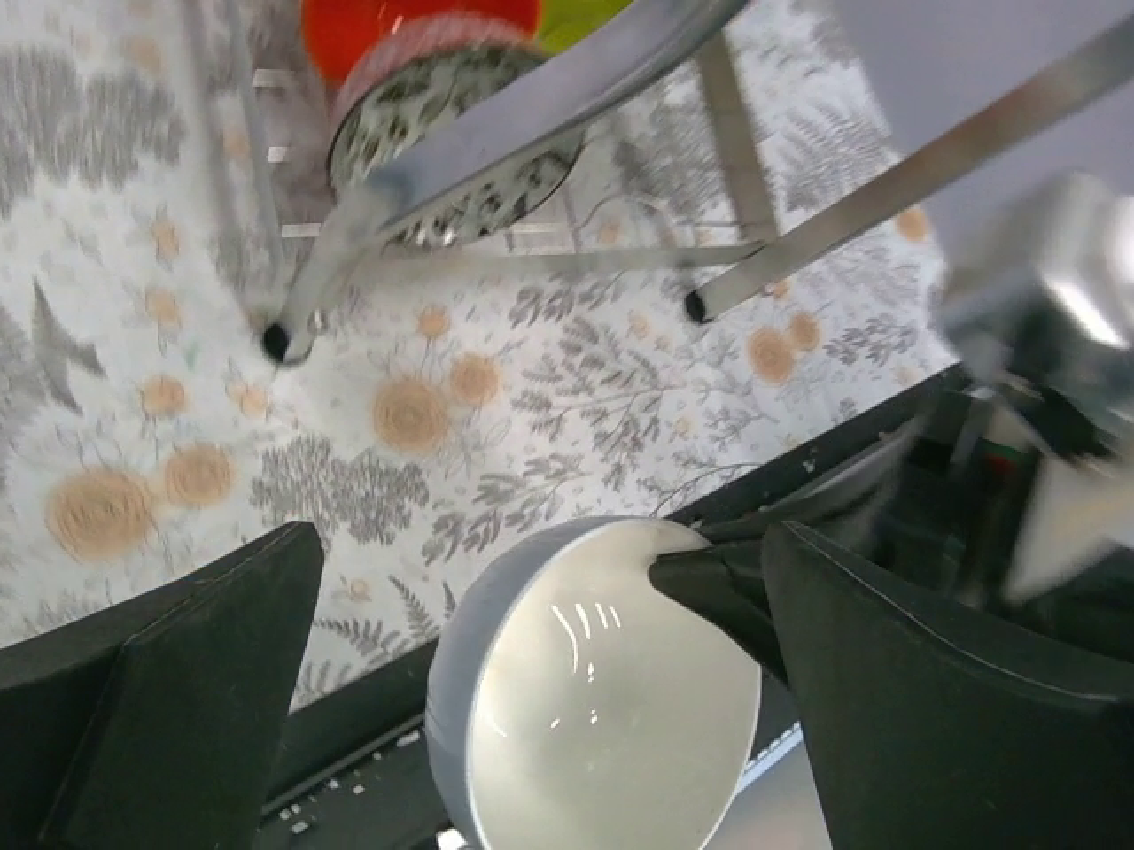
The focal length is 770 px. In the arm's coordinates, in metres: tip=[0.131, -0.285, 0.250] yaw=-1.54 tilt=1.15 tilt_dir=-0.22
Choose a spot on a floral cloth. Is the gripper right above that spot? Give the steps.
Floral cloth: pixel (64, 438)
Spot straight below the gripper: (302, 570)
Gap right in the image ≈ -0.102 m
Gap up in the image ≈ 0.053 m
Image right, in the arm's axes = (cos(yaw), sin(yaw)) = (cos(-1.54), sin(-1.54)) = (0.031, -1.000)
Image up, in the arm's axes = (-sin(yaw), cos(yaw)) = (1.000, 0.031)
Move = gap right * image right + gap up * image up = -0.102 * (0.031, -1.000) + 0.053 * (1.000, 0.031) = (0.050, 0.104) m
Goal = tip + move = (0.131, -0.285) + (0.050, 0.104) = (0.181, -0.181) m
Length of the move = sqrt(0.050^2 + 0.104^2) = 0.115 m
Lined up (within 0.02 m)? 0.115 >= 0.02, so no
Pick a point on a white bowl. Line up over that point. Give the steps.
White bowl: pixel (592, 689)
Spot straight below the gripper: (302, 570)
Gap right in the image ≈ 0.075 m
Gap up in the image ≈ -0.043 m
Image right, in the arm's axes = (cos(yaw), sin(yaw)) = (cos(-1.54), sin(-1.54)) = (0.031, -1.000)
Image up, in the arm's axes = (-sin(yaw), cos(yaw)) = (1.000, 0.031)
Move = gap right * image right + gap up * image up = 0.075 * (0.031, -1.000) + (-0.043) * (1.000, 0.031) = (-0.041, -0.076) m
Goal = tip + move = (0.131, -0.285) + (-0.041, -0.076) = (0.090, -0.361) m
Length of the move = sqrt((-0.041)^2 + (-0.076)^2) = 0.086 m
Lined up already (within 0.02 m)? 0.086 >= 0.02, so no
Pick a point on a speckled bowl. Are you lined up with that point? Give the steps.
Speckled bowl: pixel (450, 57)
Spot straight below the gripper: (302, 570)
Gap right in the image ≈ 0.017 m
Gap up in the image ≈ 0.191 m
Image right, in the arm's axes = (cos(yaw), sin(yaw)) = (cos(-1.54), sin(-1.54)) = (0.031, -1.000)
Image up, in the arm's axes = (-sin(yaw), cos(yaw)) = (1.000, 0.031)
Move = gap right * image right + gap up * image up = 0.017 * (0.031, -1.000) + 0.191 * (1.000, 0.031) = (0.192, -0.011) m
Goal = tip + move = (0.131, -0.285) + (0.192, -0.011) = (0.323, -0.296) m
Length of the move = sqrt(0.192^2 + (-0.011)^2) = 0.192 m
Lined up (within 0.02 m)? 0.192 >= 0.02, so no
